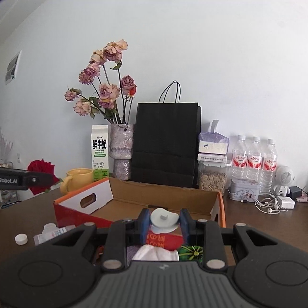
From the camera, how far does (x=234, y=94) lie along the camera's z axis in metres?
0.633

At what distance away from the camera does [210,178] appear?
58.7cm

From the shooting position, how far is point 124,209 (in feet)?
1.513

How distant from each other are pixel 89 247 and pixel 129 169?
0.684 meters

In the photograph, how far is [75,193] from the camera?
14.79 inches

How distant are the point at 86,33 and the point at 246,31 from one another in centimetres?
93.4

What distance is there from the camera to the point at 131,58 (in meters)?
0.792

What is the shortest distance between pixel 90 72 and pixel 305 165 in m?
0.932

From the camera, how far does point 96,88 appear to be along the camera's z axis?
88.2 cm

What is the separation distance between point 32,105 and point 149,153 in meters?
1.174

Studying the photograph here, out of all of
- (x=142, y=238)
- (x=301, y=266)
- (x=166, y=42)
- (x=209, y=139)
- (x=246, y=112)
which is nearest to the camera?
(x=301, y=266)

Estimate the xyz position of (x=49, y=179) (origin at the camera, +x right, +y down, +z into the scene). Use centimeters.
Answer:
(-12.4, 2.7, 18.0)

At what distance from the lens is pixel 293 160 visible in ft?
1.833

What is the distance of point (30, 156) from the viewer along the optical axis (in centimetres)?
123.4

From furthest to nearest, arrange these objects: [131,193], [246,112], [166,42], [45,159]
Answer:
[45,159], [166,42], [246,112], [131,193]

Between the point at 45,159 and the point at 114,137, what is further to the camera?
the point at 45,159

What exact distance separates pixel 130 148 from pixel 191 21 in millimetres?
674

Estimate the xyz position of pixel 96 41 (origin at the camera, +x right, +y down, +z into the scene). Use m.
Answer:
(-0.352, -0.691, 0.867)

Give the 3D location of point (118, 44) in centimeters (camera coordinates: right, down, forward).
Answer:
(-12.0, -36.0, 48.6)

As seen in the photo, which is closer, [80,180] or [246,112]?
[80,180]

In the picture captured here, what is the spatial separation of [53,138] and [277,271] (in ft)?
4.177

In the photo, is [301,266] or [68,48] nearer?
[301,266]

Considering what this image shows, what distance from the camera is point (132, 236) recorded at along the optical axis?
0.092 metres
